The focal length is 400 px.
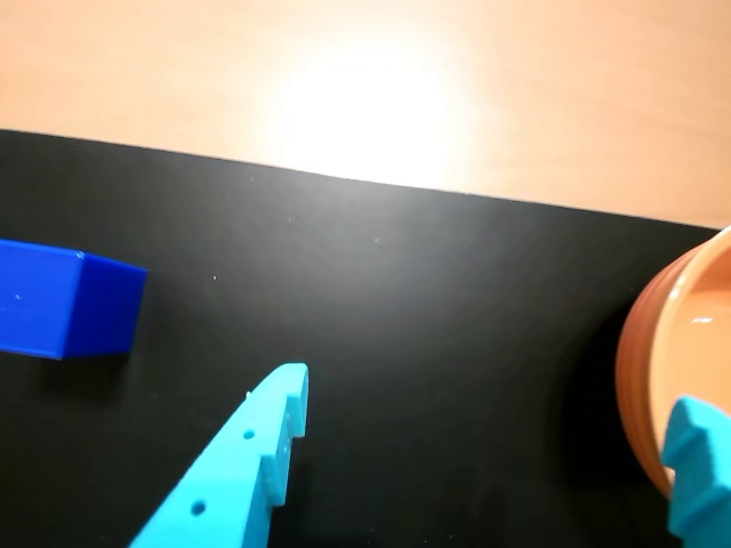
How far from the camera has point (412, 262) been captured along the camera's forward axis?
213 mm

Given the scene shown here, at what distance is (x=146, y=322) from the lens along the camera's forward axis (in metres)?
0.203

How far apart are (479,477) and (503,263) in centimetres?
11.2

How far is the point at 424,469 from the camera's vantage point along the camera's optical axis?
20.0 centimetres

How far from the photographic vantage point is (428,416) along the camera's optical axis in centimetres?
20.3

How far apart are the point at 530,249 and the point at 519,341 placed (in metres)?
0.051

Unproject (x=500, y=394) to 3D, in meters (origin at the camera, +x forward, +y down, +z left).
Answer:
(0.205, 0.049, -0.087)

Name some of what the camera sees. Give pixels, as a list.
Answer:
- blue cube (64, 298)
- orange bowl (658, 365)

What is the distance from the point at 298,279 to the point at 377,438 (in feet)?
0.300

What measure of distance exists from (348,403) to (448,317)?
6.9 cm

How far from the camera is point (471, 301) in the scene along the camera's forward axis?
0.211 meters

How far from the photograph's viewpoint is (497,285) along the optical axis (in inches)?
8.36

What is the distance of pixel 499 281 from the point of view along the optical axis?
21.3cm

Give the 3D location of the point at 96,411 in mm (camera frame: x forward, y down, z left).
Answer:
(199, 56, 119)

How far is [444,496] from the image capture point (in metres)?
0.198
